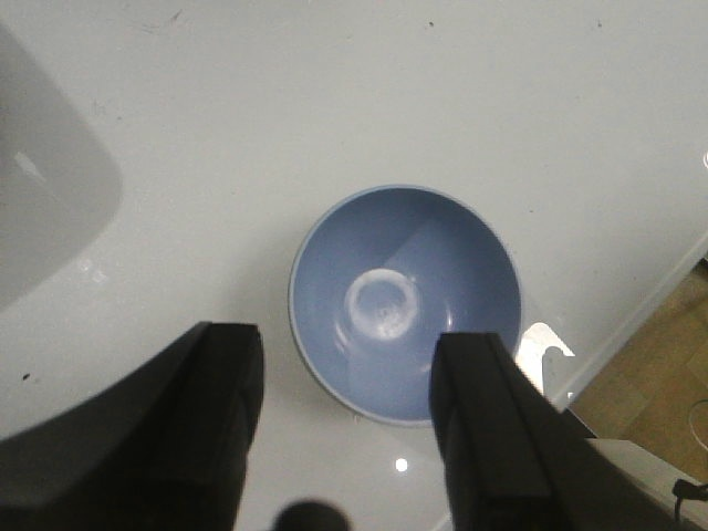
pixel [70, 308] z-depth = 347mm.
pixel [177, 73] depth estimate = 395mm.
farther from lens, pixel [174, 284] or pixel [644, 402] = Pixel [644, 402].
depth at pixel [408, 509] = 334mm.
